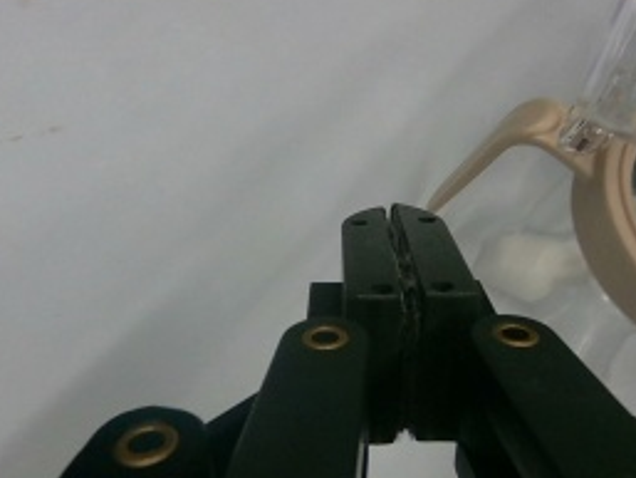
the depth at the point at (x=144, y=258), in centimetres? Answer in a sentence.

The distance from the camera to the point at (x=144, y=258) is 20.9 cm.

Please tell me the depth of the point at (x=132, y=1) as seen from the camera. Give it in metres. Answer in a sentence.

In camera coordinates, the point at (x=132, y=1) has a depth of 0.263 m.

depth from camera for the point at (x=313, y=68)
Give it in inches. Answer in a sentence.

Along the camera's viewing axis, the point at (x=313, y=68) is 10.5 in out.

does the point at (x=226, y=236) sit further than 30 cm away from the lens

No.

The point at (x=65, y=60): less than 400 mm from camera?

Yes.

